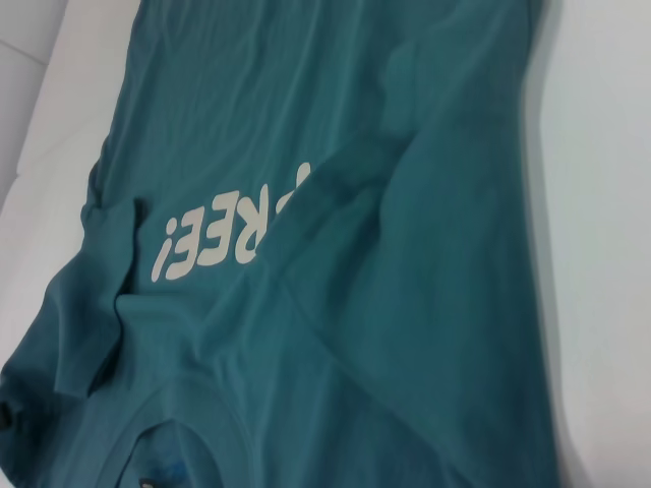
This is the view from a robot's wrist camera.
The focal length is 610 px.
**In terms of depth, which comes first from the camera: the point at x=395, y=46 or the point at x=589, y=231?
(a) the point at x=395, y=46
(b) the point at x=589, y=231**
(b) the point at x=589, y=231

**Given the point at x=228, y=324 and the point at x=480, y=256, return the one farther from the camera.
(a) the point at x=480, y=256
(b) the point at x=228, y=324**
(b) the point at x=228, y=324

**What's the distance from my viewpoint to the point at x=529, y=286?
(a) 34.9 cm
(b) 17.0 cm
(c) 50.0 cm
(d) 24.4 cm**
(d) 24.4 cm

**How far are the point at x=395, y=46 and the point at x=480, y=256 from each other?
(a) 61.9 cm
(b) 30.2 cm
(c) 14.7 cm**
(c) 14.7 cm

**If I'm looking through this camera, how far away is the point at x=294, y=259?
(a) 60.9 cm
(b) 17.2 cm
(c) 32.4 cm
(d) 9.1 cm**
(c) 32.4 cm

**What is the distance between the camera and the point at x=230, y=57?
(a) 50.3 cm
(b) 14.8 cm
(c) 27.3 cm
(d) 92.7 cm**
(a) 50.3 cm

